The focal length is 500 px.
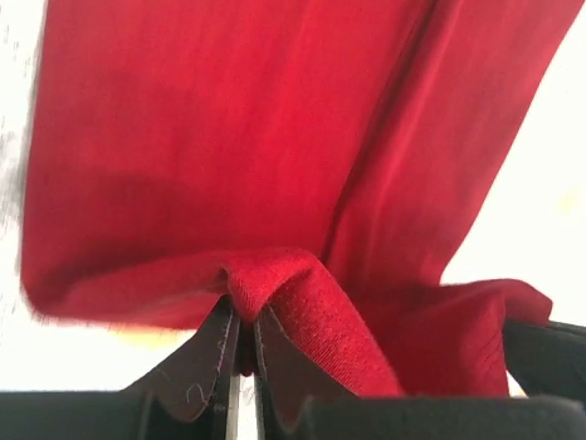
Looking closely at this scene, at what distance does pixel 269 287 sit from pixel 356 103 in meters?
0.112

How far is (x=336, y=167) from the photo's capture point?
0.755 ft

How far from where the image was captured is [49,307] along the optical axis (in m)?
0.187

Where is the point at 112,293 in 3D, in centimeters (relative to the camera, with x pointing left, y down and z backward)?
(7.0, 2.9, -18.6)

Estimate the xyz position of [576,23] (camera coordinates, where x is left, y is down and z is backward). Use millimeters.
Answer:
(-144, -100, -270)

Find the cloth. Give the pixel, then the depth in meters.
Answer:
(270, 108), 0.202 meters

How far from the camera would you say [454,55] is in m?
0.234

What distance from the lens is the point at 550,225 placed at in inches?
13.77

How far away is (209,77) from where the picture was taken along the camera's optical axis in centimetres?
18.4

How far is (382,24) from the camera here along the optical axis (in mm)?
210

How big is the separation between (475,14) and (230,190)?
0.438 ft

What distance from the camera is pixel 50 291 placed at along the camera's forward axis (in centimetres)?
18.4

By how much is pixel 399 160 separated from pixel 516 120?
8.0 cm

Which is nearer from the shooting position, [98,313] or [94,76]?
[94,76]

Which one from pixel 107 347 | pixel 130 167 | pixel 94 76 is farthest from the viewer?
pixel 107 347

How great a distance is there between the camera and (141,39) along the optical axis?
166mm

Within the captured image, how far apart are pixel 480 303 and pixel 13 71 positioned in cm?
19.8

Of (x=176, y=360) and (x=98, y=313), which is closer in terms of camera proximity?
(x=176, y=360)
